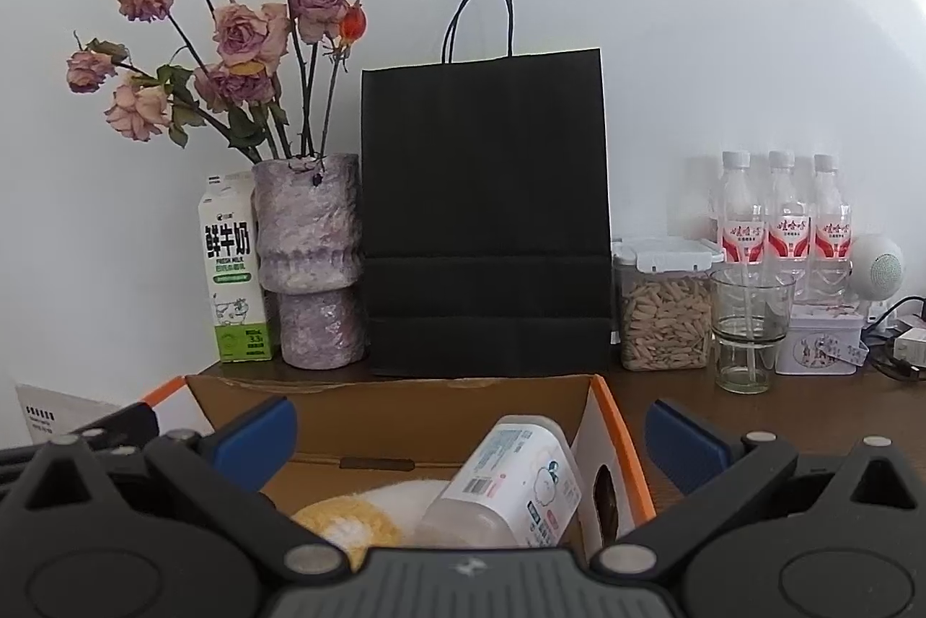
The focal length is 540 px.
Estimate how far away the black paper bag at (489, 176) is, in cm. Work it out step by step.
Actual span ≈ 24.8 cm
Edge pixels: (363, 179), (606, 175)
Span in pixels = √((606 - 363)² + (179 - 175)²) = 243 px
Distance = focal length × actual span / span in pixels = 540 × 24.8 / 243 = 55.1 cm
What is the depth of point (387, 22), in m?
0.613
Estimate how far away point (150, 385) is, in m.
0.804
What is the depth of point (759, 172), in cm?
55.2
